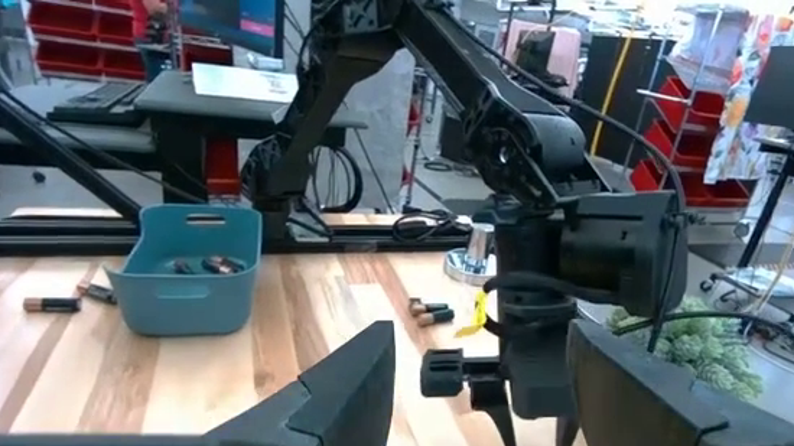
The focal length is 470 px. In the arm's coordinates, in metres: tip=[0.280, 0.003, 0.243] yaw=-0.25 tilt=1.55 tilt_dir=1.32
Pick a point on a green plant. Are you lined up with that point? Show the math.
Green plant: pixel (702, 351)
Going straight down, the gripper lands: below the image
Error right in the image ≈ 0.230 m
Error up in the image ≈ 0.242 m
Image right, in the arm's axes = (cos(yaw), sin(yaw)) = (cos(-0.25), sin(-0.25)) = (0.969, -0.247)
Image up, in the arm's axes = (-sin(yaw), cos(yaw)) = (0.247, 0.969)
Move = error right * image right + error up * image up = 0.230 * (0.969, -0.247) + 0.242 * (0.247, 0.969) = (0.283, 0.178) m
Target = tip + move = (0.280, 0.003) + (0.283, 0.178) = (0.563, 0.181) m
Length of the move = sqrt(0.283^2 + 0.178^2) = 0.334 m
Lined up (within 0.02 m)? 0.334 >= 0.02, so no
